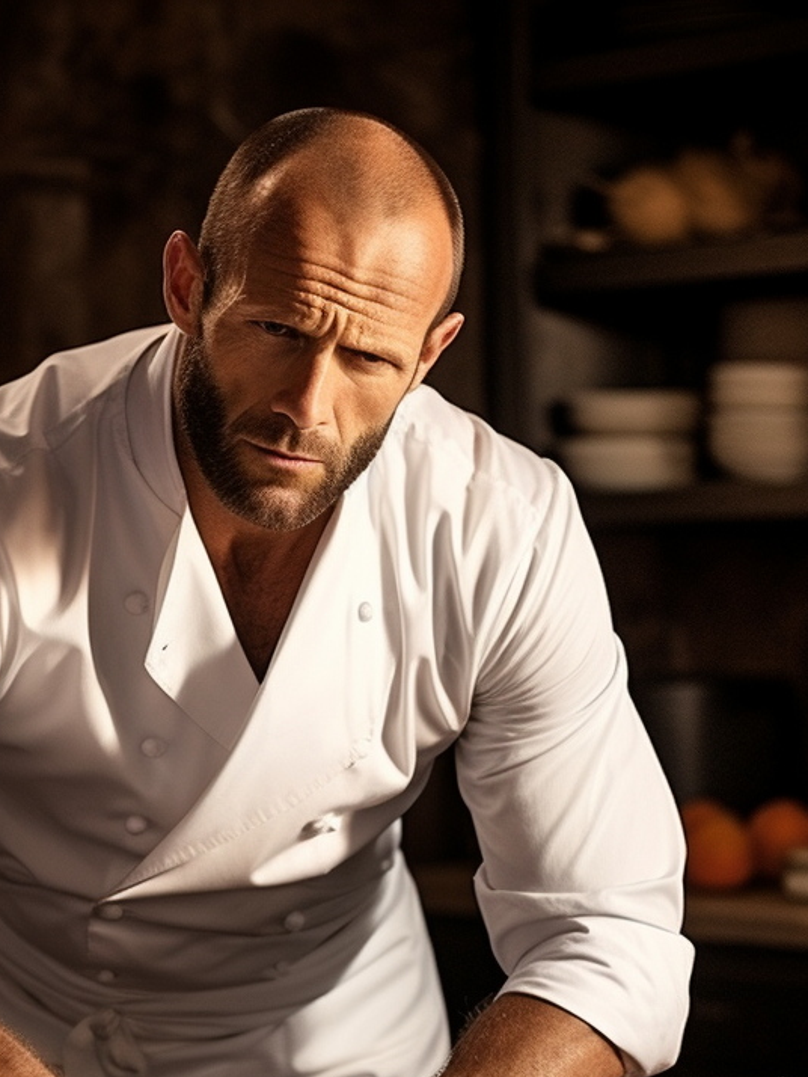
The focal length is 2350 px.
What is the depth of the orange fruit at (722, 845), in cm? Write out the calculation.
Edges: (716, 803), (716, 890)
True size ~ 13.2 cm
Size in the image = 890 - 803 = 87 px
Distance from the camera = focal length * true size / size in the image = 2350 * 13.2 / 87 = 356.6 cm
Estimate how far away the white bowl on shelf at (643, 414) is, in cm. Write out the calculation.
Edges: (570, 411), (699, 411)
True size ~ 21.1 cm
Size in the image = 699 - 570 = 129 px
Distance from the camera = focal length * true size / size in the image = 2350 * 21.1 / 129 = 384.4 cm
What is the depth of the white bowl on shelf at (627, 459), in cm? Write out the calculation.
Edges: (562, 463), (695, 463)
True size ~ 21.8 cm
Size in the image = 695 - 562 = 133 px
Distance from the camera = focal length * true size / size in the image = 2350 * 21.8 / 133 = 385.2 cm
